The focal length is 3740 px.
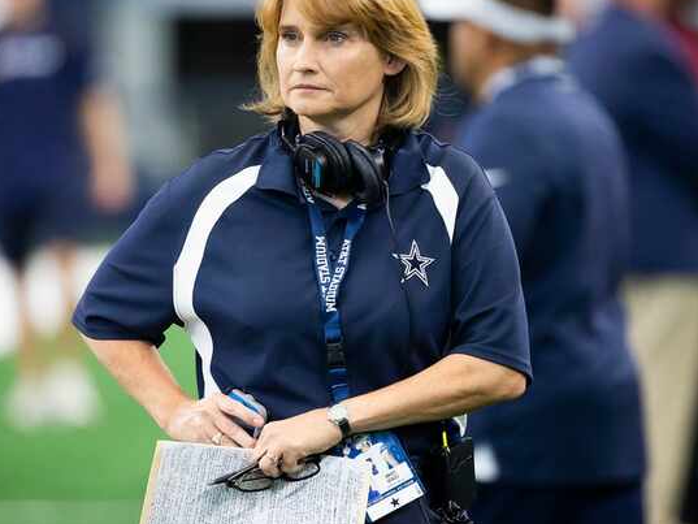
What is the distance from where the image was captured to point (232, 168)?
20.9ft

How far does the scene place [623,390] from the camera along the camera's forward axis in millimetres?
9217

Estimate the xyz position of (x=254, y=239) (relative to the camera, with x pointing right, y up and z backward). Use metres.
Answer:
(-0.16, 0.04, -6.29)

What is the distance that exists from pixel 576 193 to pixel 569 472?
0.68 meters

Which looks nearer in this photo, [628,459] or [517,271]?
[517,271]

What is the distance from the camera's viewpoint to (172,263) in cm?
637

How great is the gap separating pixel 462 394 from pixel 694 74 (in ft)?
27.2

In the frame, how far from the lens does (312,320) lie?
620 centimetres

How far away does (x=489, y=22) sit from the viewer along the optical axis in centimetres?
963

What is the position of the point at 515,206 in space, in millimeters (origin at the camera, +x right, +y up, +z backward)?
(400, 134, -9003)

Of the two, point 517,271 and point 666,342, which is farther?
point 666,342

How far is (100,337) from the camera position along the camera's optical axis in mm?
6492

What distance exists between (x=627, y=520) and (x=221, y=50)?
49633 mm

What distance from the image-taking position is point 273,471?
608cm

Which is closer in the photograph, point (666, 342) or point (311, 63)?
point (311, 63)

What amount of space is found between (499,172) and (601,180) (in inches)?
13.5

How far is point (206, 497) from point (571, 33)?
13.6ft

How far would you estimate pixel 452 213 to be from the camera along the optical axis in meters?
6.37

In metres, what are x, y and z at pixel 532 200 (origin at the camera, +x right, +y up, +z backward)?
(0.44, 0.15, -9.00)

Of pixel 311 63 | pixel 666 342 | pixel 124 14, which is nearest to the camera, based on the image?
pixel 311 63

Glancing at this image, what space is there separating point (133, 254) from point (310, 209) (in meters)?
0.33

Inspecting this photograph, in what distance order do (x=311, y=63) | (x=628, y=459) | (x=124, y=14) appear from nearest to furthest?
(x=311, y=63), (x=628, y=459), (x=124, y=14)

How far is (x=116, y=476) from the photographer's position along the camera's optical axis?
720 inches
